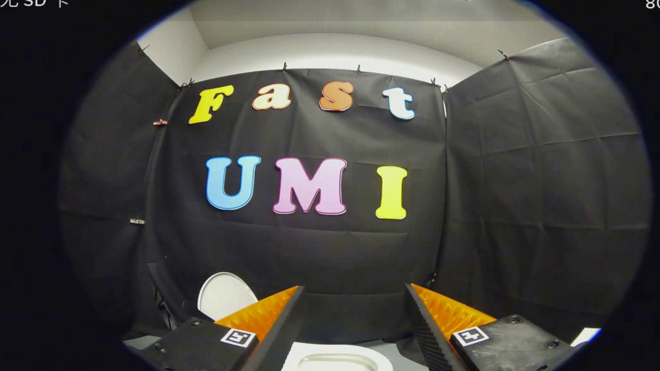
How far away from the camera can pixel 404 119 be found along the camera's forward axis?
1098mm

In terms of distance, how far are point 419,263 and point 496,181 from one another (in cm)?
65.7

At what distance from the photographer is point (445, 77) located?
1210 millimetres

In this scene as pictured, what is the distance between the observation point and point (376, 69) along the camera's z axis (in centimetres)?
118.4

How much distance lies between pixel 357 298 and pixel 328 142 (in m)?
0.983

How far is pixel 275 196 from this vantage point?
3.282 feet

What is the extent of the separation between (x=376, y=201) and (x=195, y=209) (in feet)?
3.381

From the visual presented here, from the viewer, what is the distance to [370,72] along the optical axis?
1.150 meters

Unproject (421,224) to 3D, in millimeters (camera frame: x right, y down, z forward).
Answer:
(488, 237, 990)

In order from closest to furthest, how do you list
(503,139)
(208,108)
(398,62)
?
(503,139)
(208,108)
(398,62)

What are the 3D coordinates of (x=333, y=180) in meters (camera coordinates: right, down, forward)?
(0.017, -0.029, 1.019)

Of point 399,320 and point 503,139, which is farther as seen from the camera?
point 399,320

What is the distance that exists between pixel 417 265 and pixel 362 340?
2.282ft

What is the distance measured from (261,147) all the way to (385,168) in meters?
0.679

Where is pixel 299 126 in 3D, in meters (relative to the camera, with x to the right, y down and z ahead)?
(-0.175, -0.376, 1.063)

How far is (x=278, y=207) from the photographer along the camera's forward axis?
99.1 cm

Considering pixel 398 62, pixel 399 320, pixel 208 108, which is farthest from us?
pixel 398 62

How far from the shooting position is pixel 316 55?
3.902 ft

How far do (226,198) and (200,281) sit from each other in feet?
2.113

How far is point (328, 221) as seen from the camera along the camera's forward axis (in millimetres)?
986

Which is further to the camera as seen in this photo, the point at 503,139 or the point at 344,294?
the point at 344,294

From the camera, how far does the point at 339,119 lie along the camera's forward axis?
108.1 centimetres
